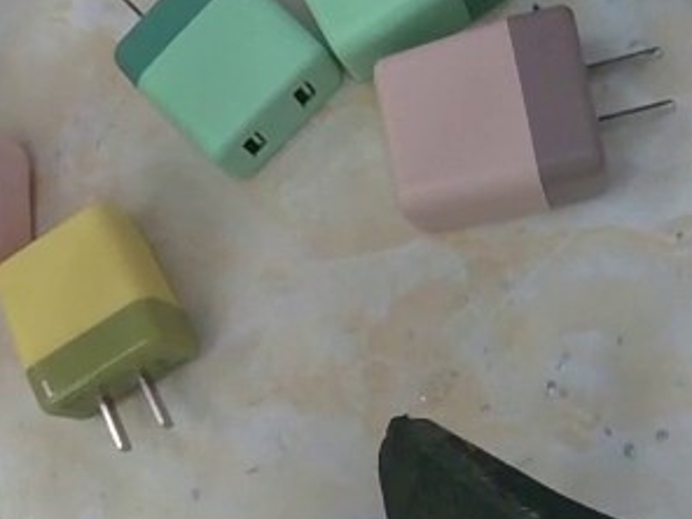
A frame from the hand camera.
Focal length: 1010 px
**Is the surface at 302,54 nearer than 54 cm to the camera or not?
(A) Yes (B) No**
A

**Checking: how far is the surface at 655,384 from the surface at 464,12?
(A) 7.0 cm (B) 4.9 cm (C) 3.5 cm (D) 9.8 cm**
D

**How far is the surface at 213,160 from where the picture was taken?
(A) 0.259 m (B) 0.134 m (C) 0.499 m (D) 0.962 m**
A

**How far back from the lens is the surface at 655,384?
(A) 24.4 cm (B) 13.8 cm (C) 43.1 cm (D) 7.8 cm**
A

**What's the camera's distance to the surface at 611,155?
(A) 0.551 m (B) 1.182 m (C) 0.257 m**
C

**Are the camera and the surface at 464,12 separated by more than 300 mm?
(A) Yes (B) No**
B

